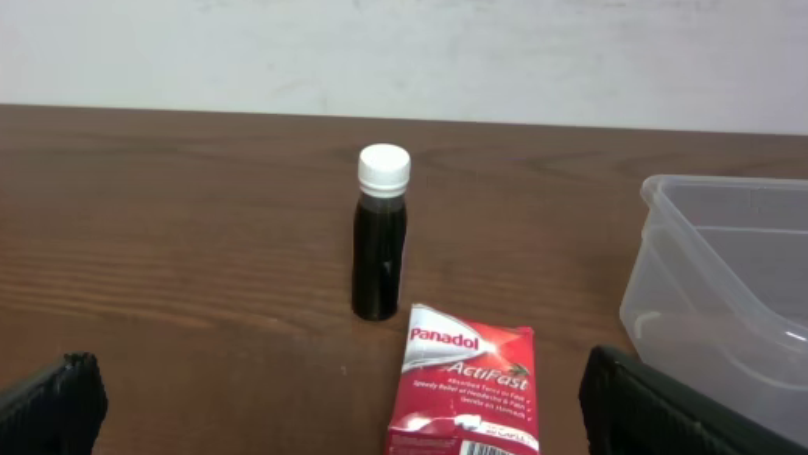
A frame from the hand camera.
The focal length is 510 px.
Prompt: If a level laser beam moves downward across the image from its top, which of the white cap at (383,161) or the red Panadol packet at (463,426) does it cross first?
Response: The white cap.

Prompt: If a scanner read this picture from top to bottom, which of the red Panadol packet at (463,426) or the white cap at (383,161) would get scanned last?
Response: The red Panadol packet.

